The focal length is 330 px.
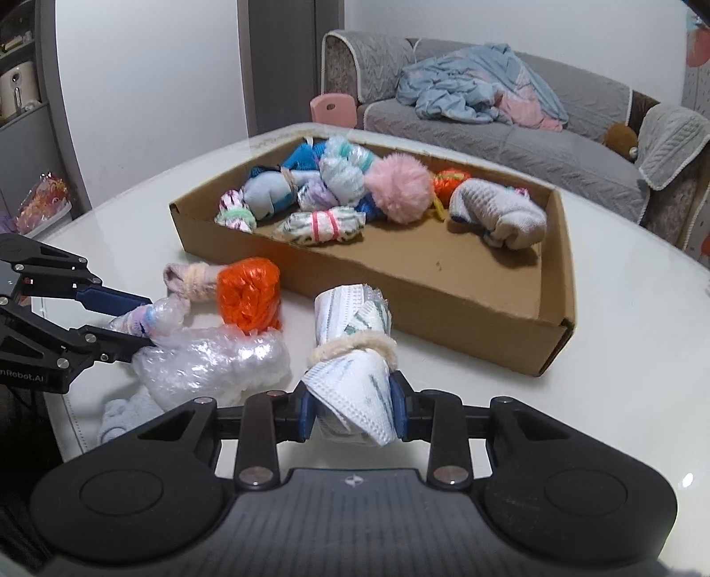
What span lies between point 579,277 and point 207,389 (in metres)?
0.32

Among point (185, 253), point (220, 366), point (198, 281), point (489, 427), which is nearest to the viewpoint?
point (489, 427)

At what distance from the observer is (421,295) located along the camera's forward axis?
18.8 cm

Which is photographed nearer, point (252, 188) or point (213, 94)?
point (252, 188)

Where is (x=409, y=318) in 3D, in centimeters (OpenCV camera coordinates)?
(3.6, 0.9, 20.6)

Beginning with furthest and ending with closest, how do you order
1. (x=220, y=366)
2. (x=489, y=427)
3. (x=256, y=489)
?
(x=220, y=366) → (x=489, y=427) → (x=256, y=489)

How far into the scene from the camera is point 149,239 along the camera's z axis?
12.64 inches

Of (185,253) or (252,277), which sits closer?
(252,277)

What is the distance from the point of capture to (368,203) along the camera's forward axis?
303mm

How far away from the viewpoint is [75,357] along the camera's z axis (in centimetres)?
12.6

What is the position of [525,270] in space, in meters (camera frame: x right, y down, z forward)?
(0.152, -0.030, 0.261)

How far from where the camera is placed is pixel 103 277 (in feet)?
0.89

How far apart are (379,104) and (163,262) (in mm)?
1293

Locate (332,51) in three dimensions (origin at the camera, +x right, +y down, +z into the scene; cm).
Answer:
(-8.6, -110.2, 113.1)

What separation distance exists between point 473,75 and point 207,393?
1.51 meters

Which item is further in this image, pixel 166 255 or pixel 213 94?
pixel 213 94

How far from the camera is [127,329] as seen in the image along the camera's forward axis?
0.568 feet

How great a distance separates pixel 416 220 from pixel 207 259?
19.7 centimetres

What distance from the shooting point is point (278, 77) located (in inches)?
73.04

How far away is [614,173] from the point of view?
2.637 ft

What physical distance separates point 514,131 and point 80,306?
1352 mm

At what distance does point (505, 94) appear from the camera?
107.7 centimetres

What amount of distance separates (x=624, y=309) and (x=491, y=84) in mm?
1275
